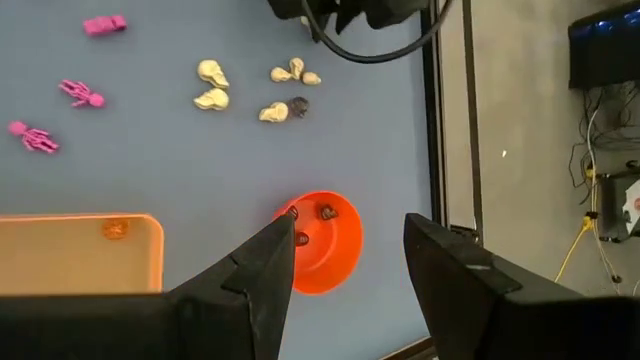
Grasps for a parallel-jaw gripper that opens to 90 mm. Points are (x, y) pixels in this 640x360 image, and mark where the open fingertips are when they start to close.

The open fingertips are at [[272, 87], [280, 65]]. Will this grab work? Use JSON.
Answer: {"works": true}

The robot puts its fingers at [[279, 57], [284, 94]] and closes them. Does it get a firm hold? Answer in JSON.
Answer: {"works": true}

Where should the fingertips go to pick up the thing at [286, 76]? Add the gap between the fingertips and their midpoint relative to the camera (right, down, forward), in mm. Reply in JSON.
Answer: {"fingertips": [[267, 56], [289, 95]], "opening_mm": 50, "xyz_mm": [-46, -120, 378]}

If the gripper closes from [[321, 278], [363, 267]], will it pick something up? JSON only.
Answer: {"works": false, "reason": "finger_hits_object"}

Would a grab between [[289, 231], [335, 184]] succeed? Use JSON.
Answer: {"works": false, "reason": "off_balance"}

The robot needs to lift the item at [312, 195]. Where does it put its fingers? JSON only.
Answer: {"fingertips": [[324, 237], [361, 216]]}

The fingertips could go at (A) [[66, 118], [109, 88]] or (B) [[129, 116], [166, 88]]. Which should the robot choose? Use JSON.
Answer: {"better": "A", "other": "misses"}

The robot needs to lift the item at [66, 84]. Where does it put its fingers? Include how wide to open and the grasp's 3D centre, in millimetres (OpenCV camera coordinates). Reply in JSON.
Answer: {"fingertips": [[61, 113], [98, 80]], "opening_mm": 43, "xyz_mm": [-214, -74, 289]}

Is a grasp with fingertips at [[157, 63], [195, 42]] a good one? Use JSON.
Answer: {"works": false, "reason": "misses"}

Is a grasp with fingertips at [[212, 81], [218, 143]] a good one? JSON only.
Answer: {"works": false, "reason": "finger_hits_object"}

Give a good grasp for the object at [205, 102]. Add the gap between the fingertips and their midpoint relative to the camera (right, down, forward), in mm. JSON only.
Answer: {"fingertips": [[204, 55], [219, 118]], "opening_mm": 67, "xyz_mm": [-112, -97, 342]}

